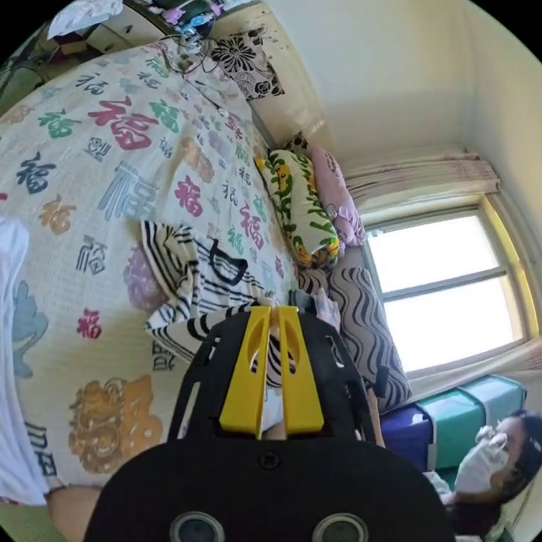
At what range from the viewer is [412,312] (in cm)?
136.2

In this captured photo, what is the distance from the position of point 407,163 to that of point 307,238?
4.691 feet

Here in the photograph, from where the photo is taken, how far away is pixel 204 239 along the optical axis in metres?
0.518

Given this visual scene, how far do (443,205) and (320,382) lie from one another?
2220mm

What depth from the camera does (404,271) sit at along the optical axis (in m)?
1.518

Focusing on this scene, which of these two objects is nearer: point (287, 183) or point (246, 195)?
point (246, 195)

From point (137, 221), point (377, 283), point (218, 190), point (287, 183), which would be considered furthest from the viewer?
point (377, 283)

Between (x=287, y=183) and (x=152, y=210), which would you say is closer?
(x=152, y=210)

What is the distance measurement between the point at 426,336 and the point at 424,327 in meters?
0.072

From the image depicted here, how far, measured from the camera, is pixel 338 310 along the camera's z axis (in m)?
1.114

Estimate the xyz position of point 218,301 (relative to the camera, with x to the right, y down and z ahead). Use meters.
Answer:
(-0.131, 0.074, 0.490)

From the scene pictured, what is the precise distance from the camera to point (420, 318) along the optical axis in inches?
51.58

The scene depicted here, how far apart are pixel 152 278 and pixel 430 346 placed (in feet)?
5.853

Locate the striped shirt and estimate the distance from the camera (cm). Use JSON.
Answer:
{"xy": [197, 280], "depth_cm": 40.6}

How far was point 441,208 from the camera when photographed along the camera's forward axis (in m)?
1.471

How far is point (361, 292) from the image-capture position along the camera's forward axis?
1217 millimetres

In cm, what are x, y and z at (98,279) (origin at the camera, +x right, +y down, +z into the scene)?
(-27.5, 0.3, 25.3)

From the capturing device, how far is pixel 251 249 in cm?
78.0
